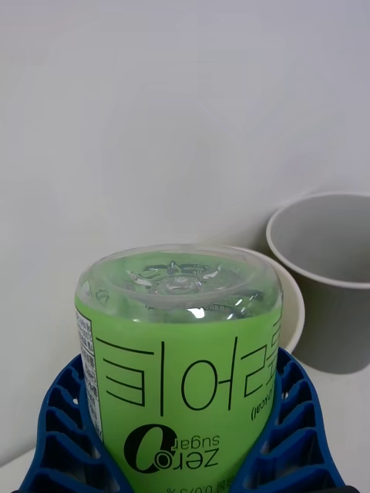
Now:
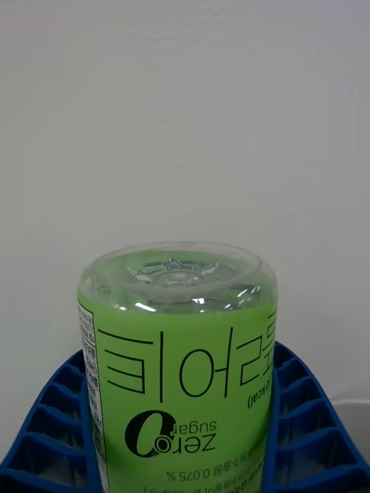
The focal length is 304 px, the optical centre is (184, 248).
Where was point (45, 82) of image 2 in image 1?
out of view
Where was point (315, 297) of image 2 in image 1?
[291, 121]
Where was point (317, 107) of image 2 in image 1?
out of view
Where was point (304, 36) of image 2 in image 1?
out of view
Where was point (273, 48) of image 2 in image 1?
out of view
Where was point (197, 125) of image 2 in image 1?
out of view
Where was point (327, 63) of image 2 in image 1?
out of view
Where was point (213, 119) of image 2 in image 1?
out of view
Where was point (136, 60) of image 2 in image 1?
out of view
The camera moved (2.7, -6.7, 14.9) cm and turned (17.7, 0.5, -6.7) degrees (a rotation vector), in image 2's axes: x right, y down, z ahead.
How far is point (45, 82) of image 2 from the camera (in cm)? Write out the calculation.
Match in image 1: out of view, so can't triangulate
Estimated depth ~ 20.3 cm
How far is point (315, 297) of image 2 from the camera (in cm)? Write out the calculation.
Match in image 1: (291, 121)
Lens distortion: small
Corrected for the turn = (291, 121) rotated by (-17.7, -0.5, 6.7) degrees = (289, 233)
Shift in y = 233 - 297 = -64 px
Pixels from centre = 233 - 248 = -15 px
Depth = (focal length * move down - pixels from centre * move ahead) / shift = (304 * (-6.7) - (-15) * 14.9) / (-64) = (-2036.8 - (-223.5)) / (-64) = -1813.3 / (-64) = 28.3 cm
